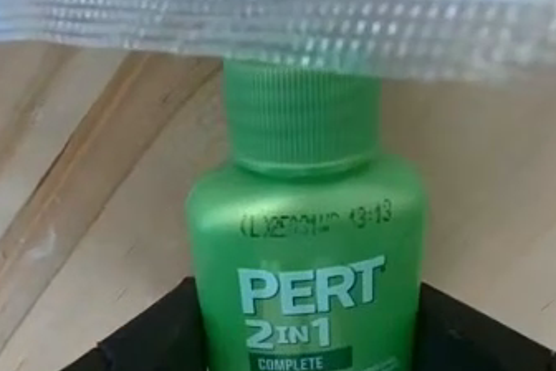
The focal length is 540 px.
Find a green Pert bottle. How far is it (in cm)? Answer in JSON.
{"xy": [306, 214], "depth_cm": 7.3}
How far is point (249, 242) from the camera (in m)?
0.07
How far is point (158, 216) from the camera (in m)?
0.09
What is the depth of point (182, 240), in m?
0.09
